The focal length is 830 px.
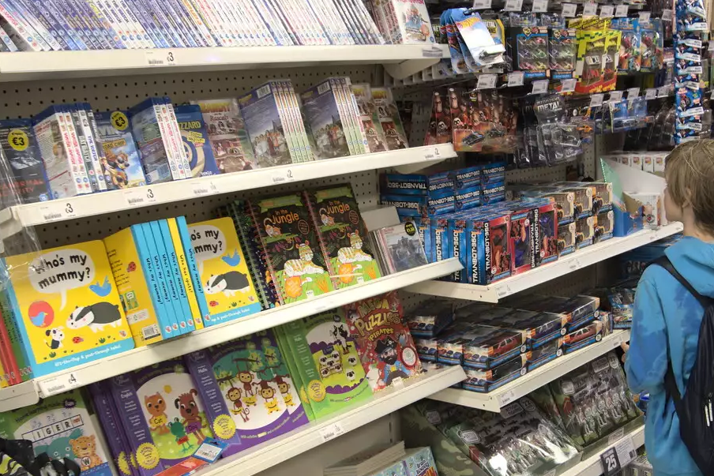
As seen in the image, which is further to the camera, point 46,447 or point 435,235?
point 435,235

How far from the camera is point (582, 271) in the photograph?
3.70 meters

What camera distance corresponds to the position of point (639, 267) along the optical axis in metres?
3.60

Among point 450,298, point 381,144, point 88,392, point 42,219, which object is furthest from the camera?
point 450,298

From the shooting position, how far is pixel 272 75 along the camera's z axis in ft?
8.42

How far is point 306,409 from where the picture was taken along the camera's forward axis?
240 cm

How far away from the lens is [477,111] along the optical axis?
2694mm

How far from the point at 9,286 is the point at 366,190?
49.6 inches

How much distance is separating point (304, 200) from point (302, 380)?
530 millimetres

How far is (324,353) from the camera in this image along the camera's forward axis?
250cm

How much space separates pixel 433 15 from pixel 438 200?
603 millimetres

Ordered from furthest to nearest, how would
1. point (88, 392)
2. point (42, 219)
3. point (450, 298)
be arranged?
point (450, 298), point (88, 392), point (42, 219)

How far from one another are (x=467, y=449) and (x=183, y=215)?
131cm

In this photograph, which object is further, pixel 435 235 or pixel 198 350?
pixel 435 235

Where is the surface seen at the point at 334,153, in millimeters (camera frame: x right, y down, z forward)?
(-59, -239, 2391)

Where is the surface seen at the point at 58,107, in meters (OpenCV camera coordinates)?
(-0.64, -0.28, 1.93)

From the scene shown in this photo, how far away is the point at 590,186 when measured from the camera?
3103 millimetres

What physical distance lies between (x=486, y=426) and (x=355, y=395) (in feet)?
2.24

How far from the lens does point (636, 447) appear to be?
3.21 metres

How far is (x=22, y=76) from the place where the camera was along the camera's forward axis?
1979 millimetres

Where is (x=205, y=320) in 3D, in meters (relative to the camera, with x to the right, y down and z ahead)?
(-0.36, 0.20, 2.04)

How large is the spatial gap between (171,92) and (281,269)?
1.85ft

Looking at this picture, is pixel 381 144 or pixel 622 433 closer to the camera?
pixel 381 144
